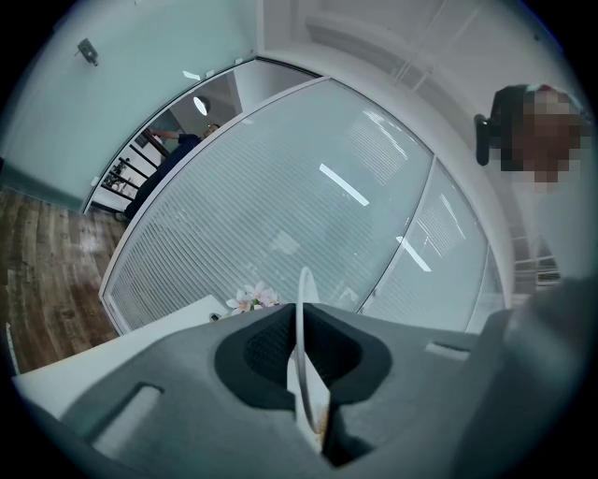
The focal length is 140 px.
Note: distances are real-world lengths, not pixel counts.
Straight-line distance, the point at (178, 219) to the point at (324, 223)? No need to be exact. Answer in a sentence. -> The point at (178, 219) and the point at (324, 223) are 0.67 m apart.
Using depth, how far is the point at (364, 255) from the point at (242, 152)? No need to be exact. Answer in a sentence. -> The real-world distance between the point at (364, 255) and the point at (242, 152) is approximately 0.77 m.
Does the point at (377, 125) appear closer to the camera than the point at (242, 152) in this picture? Yes or no? -> no
how far away is the point at (364, 255) from the camera in this shot
No need to be exact. Answer in a sentence. -> The photo places the point at (364, 255) at a depth of 0.60 m.
How far apart, point to point, are the point at (394, 269) and the point at (229, 283)? No need to be exact. Answer in a sentence. -> distance from the point at (394, 269) to the point at (229, 283) is roughly 0.74 m
What is the distance between the camera and the point at (324, 223)? No need to be exact. Answer in a sentence. -> The point at (324, 223) is at a depth of 0.60 m.
